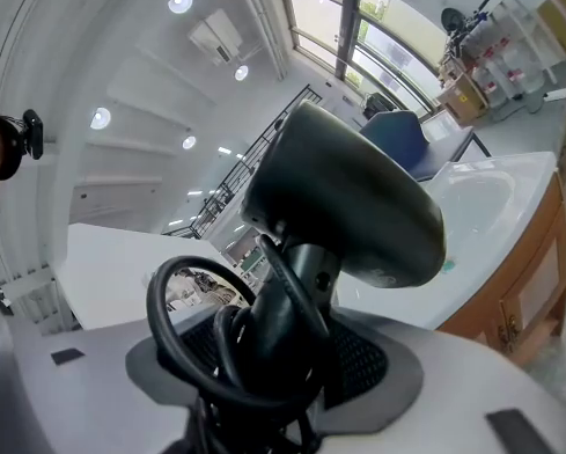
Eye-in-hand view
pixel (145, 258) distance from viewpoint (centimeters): 310
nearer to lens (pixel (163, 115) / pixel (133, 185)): pixel (163, 115)
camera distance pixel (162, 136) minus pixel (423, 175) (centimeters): 397
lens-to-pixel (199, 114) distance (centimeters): 509
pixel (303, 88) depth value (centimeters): 530
